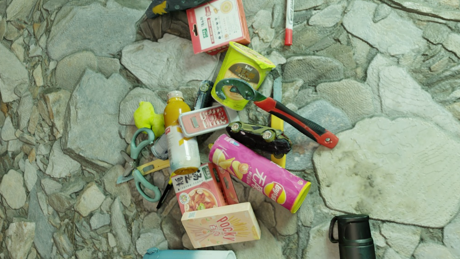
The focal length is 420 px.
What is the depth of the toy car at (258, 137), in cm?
89.3
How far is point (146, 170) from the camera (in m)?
1.042
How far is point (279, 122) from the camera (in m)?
0.903
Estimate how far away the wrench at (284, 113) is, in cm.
86.4
